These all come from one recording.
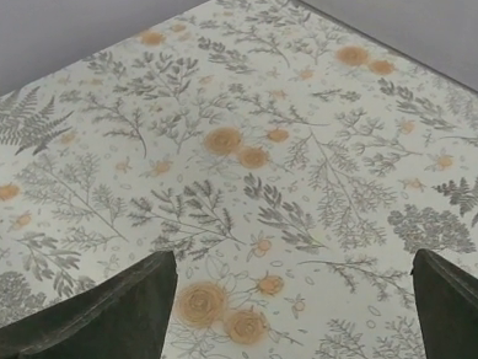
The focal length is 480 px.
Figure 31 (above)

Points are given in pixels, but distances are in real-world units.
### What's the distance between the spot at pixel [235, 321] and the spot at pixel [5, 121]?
36.1 cm

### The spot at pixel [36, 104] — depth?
57.6 cm

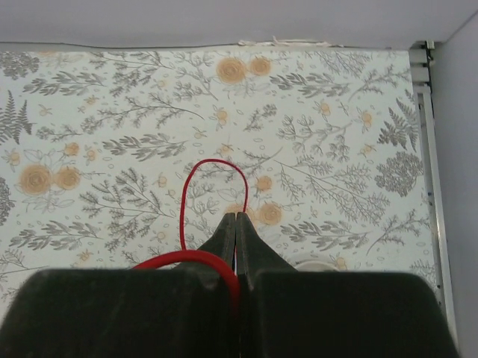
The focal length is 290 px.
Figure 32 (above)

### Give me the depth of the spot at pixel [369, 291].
3.2 cm

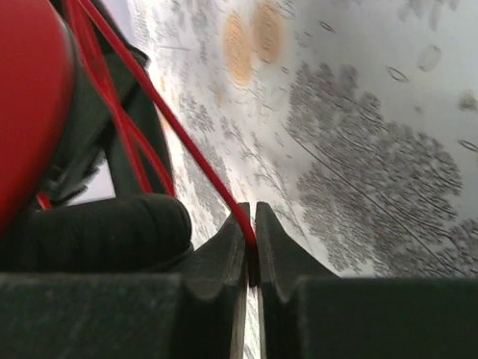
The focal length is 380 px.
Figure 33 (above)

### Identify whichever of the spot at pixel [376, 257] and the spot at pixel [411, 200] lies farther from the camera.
the spot at pixel [376, 257]

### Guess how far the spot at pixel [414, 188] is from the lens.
11.2 cm

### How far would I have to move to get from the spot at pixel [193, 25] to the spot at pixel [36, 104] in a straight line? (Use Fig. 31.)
22.2 cm

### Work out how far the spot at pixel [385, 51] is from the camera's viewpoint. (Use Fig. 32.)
41.3 cm

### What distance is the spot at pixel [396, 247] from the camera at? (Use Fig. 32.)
36.6 cm

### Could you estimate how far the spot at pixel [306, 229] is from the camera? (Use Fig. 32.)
36.7 cm

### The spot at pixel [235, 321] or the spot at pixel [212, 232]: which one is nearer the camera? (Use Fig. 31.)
the spot at pixel [235, 321]

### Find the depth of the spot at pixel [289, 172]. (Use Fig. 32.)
37.9 cm

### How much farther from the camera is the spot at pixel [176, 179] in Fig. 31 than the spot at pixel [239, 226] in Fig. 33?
35.0 cm

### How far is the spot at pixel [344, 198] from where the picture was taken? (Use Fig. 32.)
37.5 cm

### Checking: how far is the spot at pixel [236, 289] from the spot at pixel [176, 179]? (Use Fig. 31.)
13.6 cm

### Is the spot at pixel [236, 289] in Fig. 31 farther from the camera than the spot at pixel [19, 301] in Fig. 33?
yes

